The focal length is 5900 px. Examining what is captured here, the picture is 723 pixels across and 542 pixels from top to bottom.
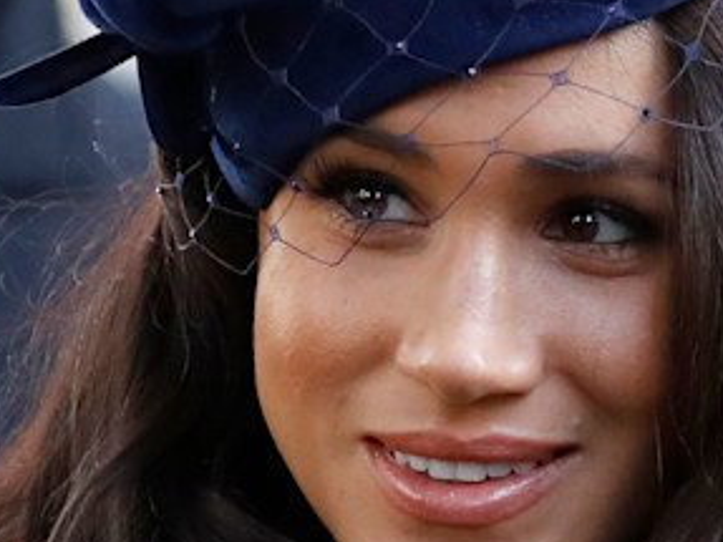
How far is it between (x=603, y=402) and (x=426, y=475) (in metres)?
0.15

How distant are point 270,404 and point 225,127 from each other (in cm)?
22

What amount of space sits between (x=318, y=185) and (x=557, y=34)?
291mm

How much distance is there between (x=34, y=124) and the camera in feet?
21.8

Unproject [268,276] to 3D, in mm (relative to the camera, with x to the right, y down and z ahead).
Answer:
(-71, 4, 4493)

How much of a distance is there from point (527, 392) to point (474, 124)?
0.65 ft

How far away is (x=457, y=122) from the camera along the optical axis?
13.9 ft

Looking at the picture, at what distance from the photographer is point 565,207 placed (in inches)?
168

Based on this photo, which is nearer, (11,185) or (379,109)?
(379,109)

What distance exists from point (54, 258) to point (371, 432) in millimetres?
1119

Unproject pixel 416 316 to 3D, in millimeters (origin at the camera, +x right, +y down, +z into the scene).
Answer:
(40, 33, 4268)

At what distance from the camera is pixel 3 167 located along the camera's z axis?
6.54 m

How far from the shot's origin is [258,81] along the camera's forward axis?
439 centimetres

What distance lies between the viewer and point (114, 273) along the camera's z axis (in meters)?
4.99

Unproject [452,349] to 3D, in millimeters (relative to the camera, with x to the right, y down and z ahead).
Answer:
(64, 55, 4187)

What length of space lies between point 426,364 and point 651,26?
0.30 m

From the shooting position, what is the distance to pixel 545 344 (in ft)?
13.9

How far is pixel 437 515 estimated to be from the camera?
4320 mm

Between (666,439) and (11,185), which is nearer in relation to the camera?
(666,439)

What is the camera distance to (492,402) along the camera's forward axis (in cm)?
424

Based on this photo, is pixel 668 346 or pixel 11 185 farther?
pixel 11 185
